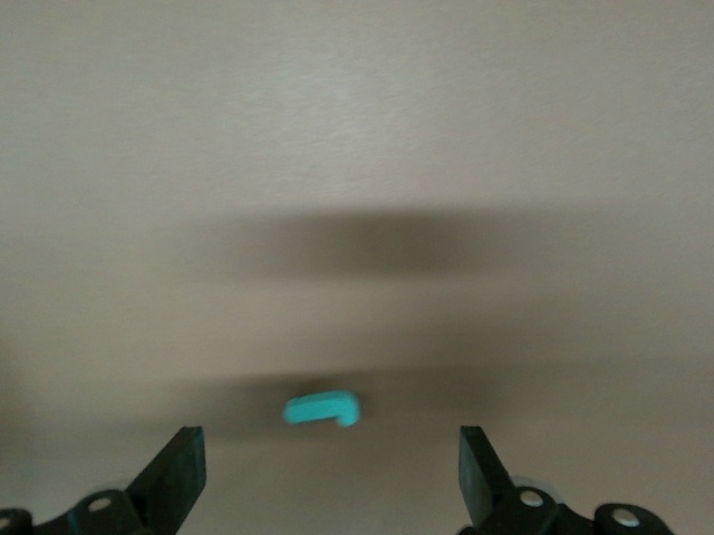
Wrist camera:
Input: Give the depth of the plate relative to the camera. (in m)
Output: I can't see the plate here.
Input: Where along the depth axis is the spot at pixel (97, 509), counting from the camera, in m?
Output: 0.101 metres
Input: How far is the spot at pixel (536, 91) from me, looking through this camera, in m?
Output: 0.178 metres
